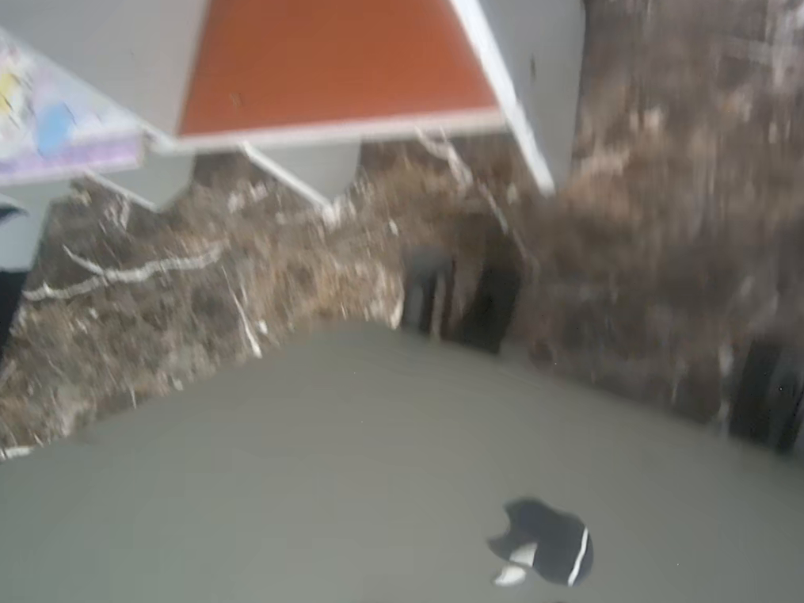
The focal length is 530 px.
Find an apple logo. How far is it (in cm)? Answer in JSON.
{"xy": [546, 540], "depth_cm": 18.3}
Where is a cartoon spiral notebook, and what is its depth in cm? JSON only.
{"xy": [17, 124], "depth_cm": 44.1}
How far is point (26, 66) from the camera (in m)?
0.456
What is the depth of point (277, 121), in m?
0.338
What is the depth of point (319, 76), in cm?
33.3
